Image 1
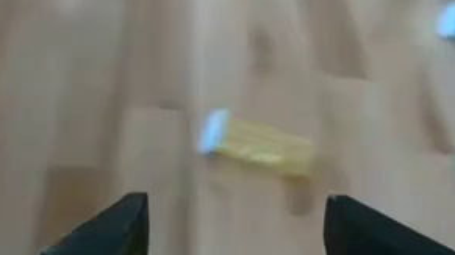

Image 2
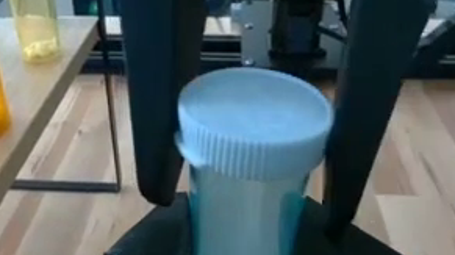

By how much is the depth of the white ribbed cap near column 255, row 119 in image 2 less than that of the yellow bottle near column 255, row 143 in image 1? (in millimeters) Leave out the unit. 241
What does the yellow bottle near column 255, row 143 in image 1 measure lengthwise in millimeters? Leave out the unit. 74
